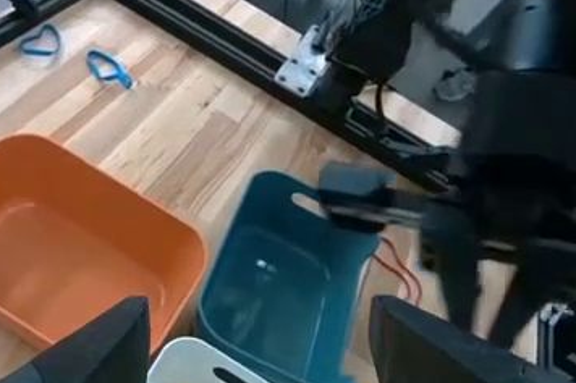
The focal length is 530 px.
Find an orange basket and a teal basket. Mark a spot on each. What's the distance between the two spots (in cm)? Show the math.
Orange basket: at (44, 243), depth ≈ 48.3 cm
Teal basket: at (282, 288), depth ≈ 54.7 cm
Gap across the image ≈ 23.2 cm
Depth gap = 54.7 - 48.3 = 6.4 cm
Straight-line distance = √(gap across the image² + depth gap²) = √(23.2² + 6.4²) = 24.1 cm
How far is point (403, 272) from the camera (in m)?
0.619
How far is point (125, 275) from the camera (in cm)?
49.3
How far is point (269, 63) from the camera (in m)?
0.771
